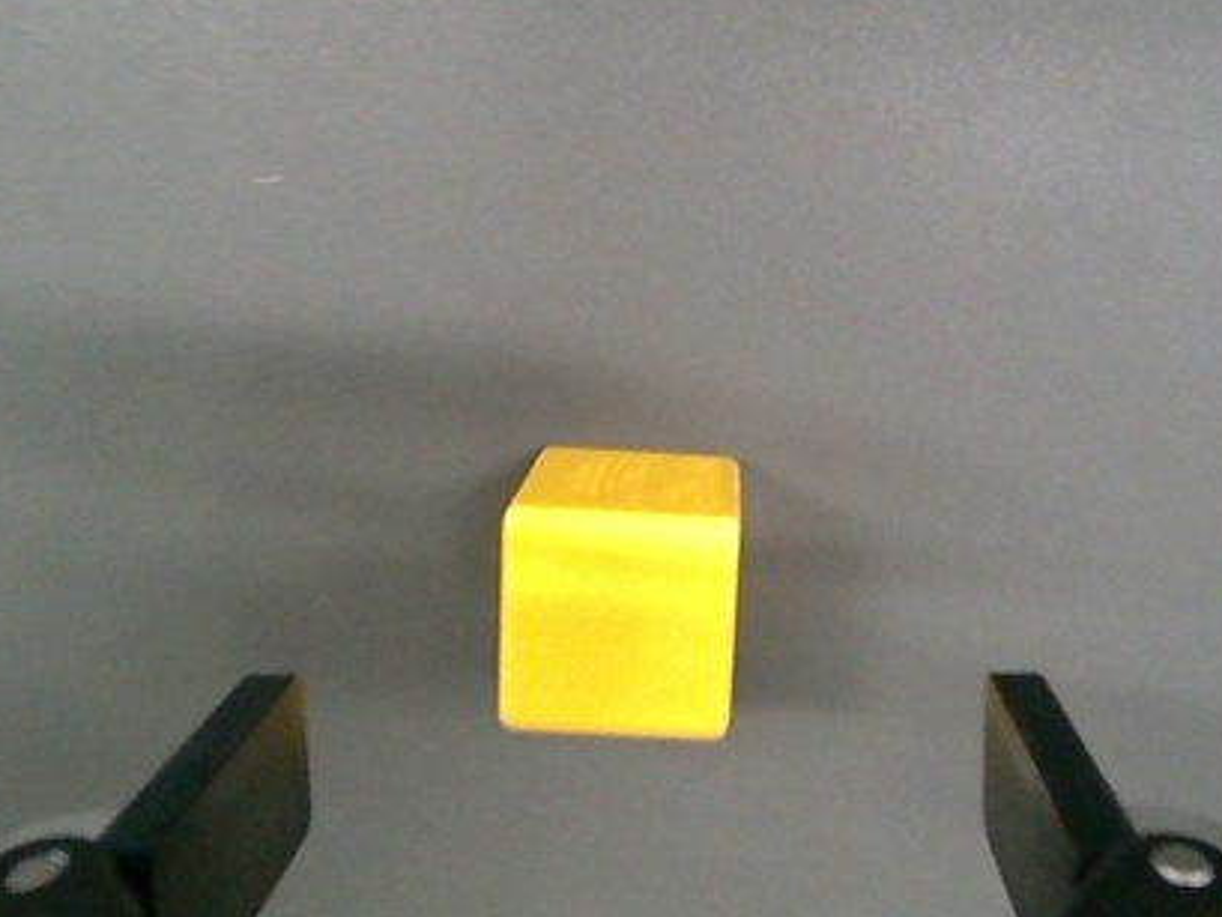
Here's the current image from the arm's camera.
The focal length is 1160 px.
**Question:** Grasp planning: width of the block at x=616, y=595 in cm?
**Answer:** 5.0 cm

**Question:** Estimate depth: the block at x=616, y=595. I need it in cm.
**Answer:** 24.0 cm

